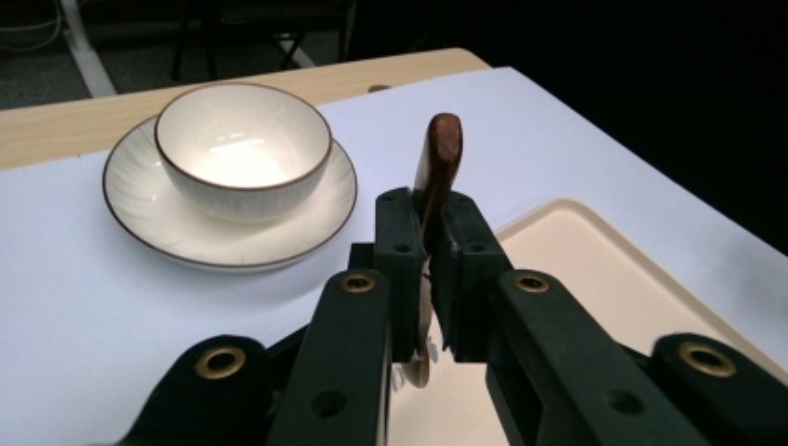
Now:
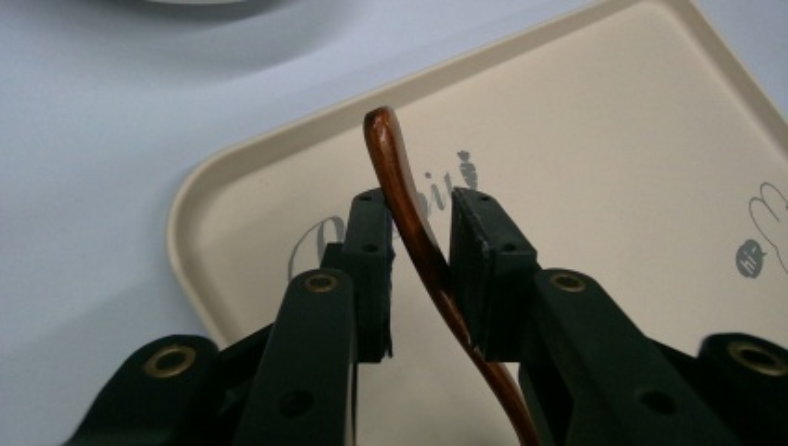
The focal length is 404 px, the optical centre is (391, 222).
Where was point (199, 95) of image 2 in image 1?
[264, 317]
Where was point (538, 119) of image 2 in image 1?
hidden
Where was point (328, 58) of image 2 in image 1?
hidden
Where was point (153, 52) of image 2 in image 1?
[239, 295]
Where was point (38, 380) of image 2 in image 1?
out of view
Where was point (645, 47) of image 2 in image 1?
[559, 242]
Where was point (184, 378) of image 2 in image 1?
on the gripper
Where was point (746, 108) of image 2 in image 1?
[648, 275]
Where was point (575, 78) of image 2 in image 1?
hidden
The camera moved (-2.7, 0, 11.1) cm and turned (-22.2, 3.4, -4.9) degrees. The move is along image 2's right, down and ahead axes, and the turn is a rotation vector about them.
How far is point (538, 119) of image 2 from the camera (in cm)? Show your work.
In image 1: hidden, so can't triangulate
Depth by eye: about 21.2 cm
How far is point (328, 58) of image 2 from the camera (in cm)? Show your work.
In image 1: hidden, so can't triangulate
Depth by eye: about 17.9 cm
